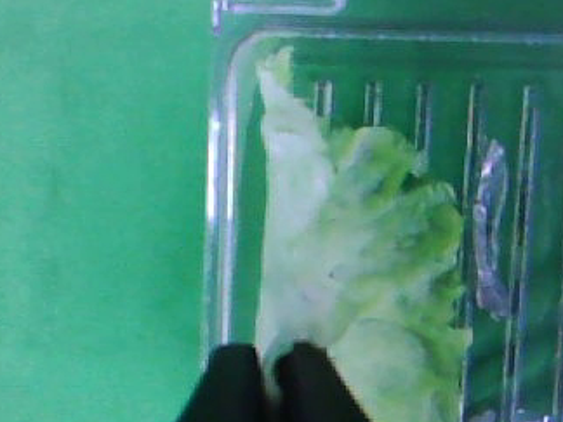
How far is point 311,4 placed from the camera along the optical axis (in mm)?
181

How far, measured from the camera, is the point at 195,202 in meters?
0.191

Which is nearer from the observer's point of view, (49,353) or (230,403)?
(230,403)

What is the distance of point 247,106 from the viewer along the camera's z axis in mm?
186

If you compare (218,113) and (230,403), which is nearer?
(230,403)

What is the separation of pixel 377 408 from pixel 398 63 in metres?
0.075

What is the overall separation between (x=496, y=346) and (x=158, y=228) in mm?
79

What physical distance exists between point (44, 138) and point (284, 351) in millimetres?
99

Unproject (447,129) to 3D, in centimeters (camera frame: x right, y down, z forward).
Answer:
(3.5, -1.8, 18.4)

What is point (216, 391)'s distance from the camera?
0.102m

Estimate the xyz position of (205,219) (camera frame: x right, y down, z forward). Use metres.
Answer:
(-0.017, 0.002, 0.191)

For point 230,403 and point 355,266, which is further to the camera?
point 355,266

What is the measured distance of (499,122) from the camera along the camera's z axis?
183mm

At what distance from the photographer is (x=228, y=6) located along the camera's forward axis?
18.3cm

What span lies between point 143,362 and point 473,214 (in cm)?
8.1

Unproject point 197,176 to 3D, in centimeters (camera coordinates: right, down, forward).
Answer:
(-1.9, -0.8, 19.0)

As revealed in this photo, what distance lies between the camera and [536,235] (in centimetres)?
18.6

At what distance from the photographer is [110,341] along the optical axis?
0.648ft

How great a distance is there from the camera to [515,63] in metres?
0.180

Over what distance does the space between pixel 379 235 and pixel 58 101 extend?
7.7 centimetres
